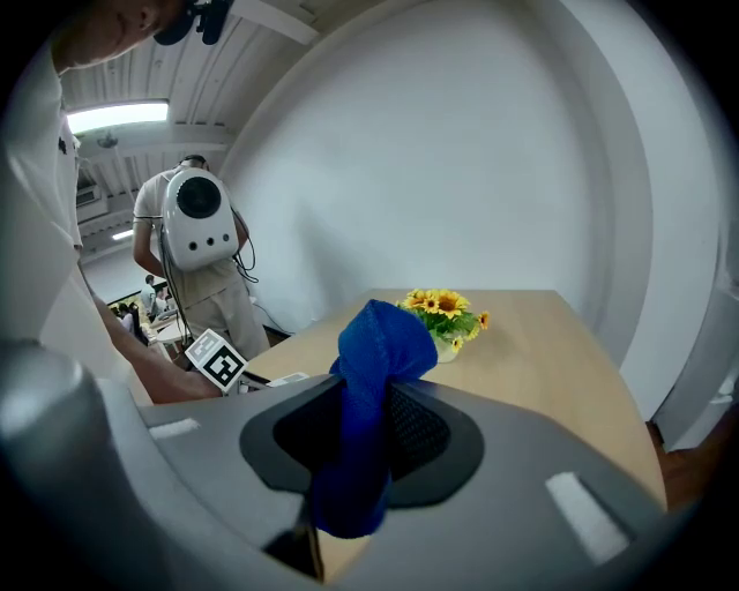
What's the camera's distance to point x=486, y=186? 59.4cm.
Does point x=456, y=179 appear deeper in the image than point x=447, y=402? Yes.
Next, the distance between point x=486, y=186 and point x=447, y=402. 86.5cm.
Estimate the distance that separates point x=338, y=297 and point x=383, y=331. 121.8cm.
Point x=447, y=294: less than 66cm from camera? Yes.
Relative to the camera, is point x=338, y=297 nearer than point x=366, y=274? No.
